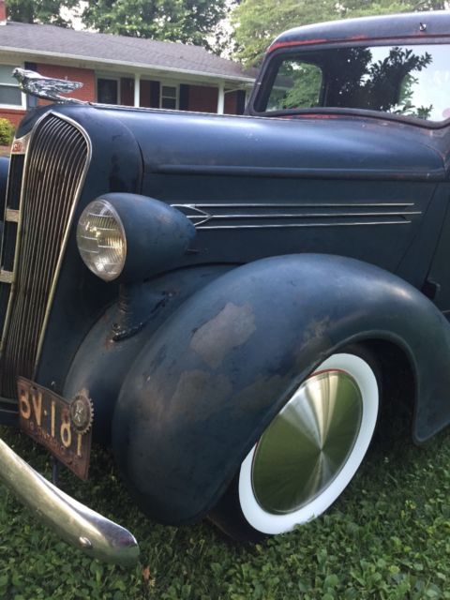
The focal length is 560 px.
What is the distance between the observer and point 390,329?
6.15ft

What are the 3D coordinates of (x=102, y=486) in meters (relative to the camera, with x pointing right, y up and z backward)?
(-0.49, -0.74, -2.21)

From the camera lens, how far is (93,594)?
5.74 ft

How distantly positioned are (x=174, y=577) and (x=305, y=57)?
9.59 feet

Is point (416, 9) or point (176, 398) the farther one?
point (416, 9)

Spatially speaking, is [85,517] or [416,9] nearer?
[85,517]

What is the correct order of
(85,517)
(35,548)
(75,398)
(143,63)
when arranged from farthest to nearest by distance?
(143,63)
(35,548)
(75,398)
(85,517)

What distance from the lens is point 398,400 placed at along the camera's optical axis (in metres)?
2.17

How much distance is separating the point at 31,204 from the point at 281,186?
97cm

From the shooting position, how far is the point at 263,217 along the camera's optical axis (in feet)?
7.29

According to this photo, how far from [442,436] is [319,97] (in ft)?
6.54

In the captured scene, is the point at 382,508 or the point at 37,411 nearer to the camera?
the point at 37,411

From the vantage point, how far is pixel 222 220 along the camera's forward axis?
2137mm

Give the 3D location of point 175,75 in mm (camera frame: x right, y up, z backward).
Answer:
(-1481, 6756, -16719)

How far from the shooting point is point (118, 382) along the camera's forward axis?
67.2 inches

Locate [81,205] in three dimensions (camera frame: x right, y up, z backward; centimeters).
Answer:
(-47, 31, -182)

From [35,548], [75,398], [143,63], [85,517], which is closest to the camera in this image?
[85,517]

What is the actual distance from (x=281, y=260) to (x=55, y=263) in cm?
77

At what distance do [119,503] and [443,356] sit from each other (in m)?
1.35

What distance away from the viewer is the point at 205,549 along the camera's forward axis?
1.94m

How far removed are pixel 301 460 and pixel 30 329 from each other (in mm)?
1069

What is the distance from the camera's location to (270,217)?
2244 millimetres

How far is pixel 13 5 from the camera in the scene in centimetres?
2584
